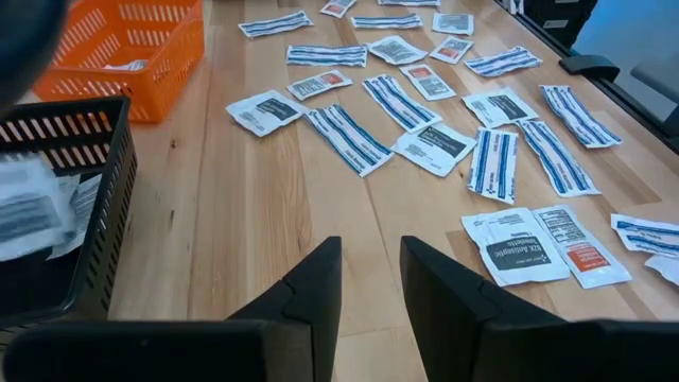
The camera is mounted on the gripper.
Right now, the black basket at [74, 132] is 24 cm from the gripper tips.
Lining my fingers up with the bandage packet at [571, 181] takes a sideways move of 17 cm to the right.
The gap from the gripper tips to the blue-striped packet at [362, 152] is around 18 cm.
